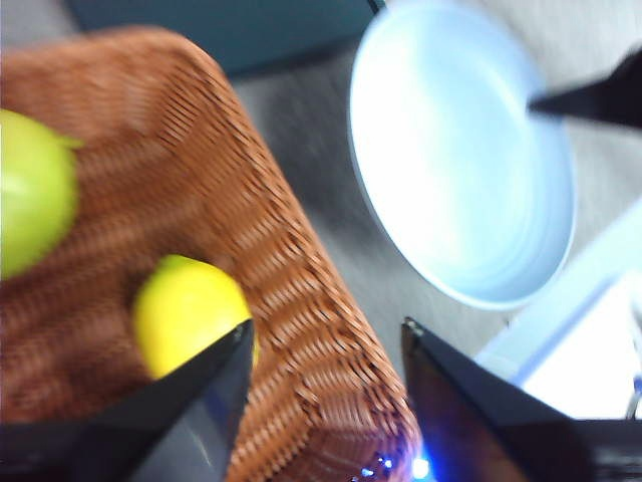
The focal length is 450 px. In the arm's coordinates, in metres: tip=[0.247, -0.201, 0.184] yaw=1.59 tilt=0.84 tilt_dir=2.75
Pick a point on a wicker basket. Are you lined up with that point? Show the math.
Wicker basket: pixel (179, 176)
Where the gripper would land if lowered vertically: (219, 383)
Offset right in the picture ≈ -0.039 m
Offset up in the picture ≈ 0.125 m
Picture right, in the arm's axes = (cos(yaw), sin(yaw)) = (cos(1.59), sin(1.59)) = (-0.019, 1.000)
Picture up, in the arm's axes = (-sin(yaw), cos(yaw)) = (-1.000, -0.019)
Move = offset right × picture right + offset up × picture up = -0.039 × (-0.019, 1.000) + 0.125 × (-1.000, -0.019) = (-0.124, -0.041) m
Goal = tip + move = (0.247, -0.201) + (-0.124, -0.041) = (0.123, -0.242) m
Distance to move = √((-0.124)² + (-0.041)²) = 0.131 m
Lined up (within 0.02 m)? 0.131 ≥ 0.02, so no
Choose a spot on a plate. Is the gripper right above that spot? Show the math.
Plate: pixel (466, 175)
Where the gripper would land if lowered vertically: (219, 383)
Offset right in the picture ≈ 0.183 m
Offset up in the picture ≈ 0.168 m
Picture right, in the arm's axes = (cos(yaw), sin(yaw)) = (cos(1.59), sin(1.59)) = (-0.019, 1.000)
Picture up, in the arm's axes = (-sin(yaw), cos(yaw)) = (-1.000, -0.019)
Move = offset right × picture right + offset up × picture up = 0.183 × (-0.019, 1.000) + 0.168 × (-1.000, -0.019) = (-0.171, 0.180) m
Goal = tip + move = (0.247, -0.201) + (-0.171, 0.180) = (0.076, -0.021) m
Distance to move = √((-0.171)² + 0.180²) = 0.248 m
Lined up (within 0.02 m)? 0.248 ≥ 0.02, so no
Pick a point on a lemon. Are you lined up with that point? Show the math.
Lemon: pixel (188, 305)
Where the gripper would land if lowered vertically: (219, 383)
Offset right in the picture ≈ -0.028 m
Offset up in the picture ≈ 0.032 m
Picture right, in the arm's axes = (cos(yaw), sin(yaw)) = (cos(1.59), sin(1.59)) = (-0.019, 1.000)
Picture up, in the arm's axes = (-sin(yaw), cos(yaw)) = (-1.000, -0.019)
Move = offset right × picture right + offset up × picture up = -0.028 × (-0.019, 1.000) + 0.032 × (-1.000, -0.019) = (-0.031, -0.029) m
Goal = tip + move = (0.247, -0.201) + (-0.031, -0.029) = (0.216, -0.230) m
Distance to move = √((-0.031)² + (-0.029)²) = 0.042 m
Lined up (within 0.02 m)? 0.042 ≥ 0.02, so no
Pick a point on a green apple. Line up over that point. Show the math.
Green apple: pixel (38, 185)
Where the gripper would land if lowered vertically: (219, 383)
Offset right in the picture ≈ -0.099 m
Offset up in the picture ≈ 0.075 m
Picture right, in the arm's axes = (cos(yaw), sin(yaw)) = (cos(1.59), sin(1.59)) = (-0.019, 1.000)
Picture up, in the arm's axes = (-sin(yaw), cos(yaw)) = (-1.000, -0.019)
Move = offset right × picture right + offset up × picture up = -0.099 × (-0.019, 1.000) + 0.075 × (-1.000, -0.019) = (-0.073, -0.100) m
Goal = tip + move = (0.247, -0.201) + (-0.073, -0.100) = (0.174, -0.301) m
Distance to move = √((-0.073)² + (-0.100)²) = 0.124 m
Already lined up (within 0.02 m)? 0.124 ≥ 0.02, so no
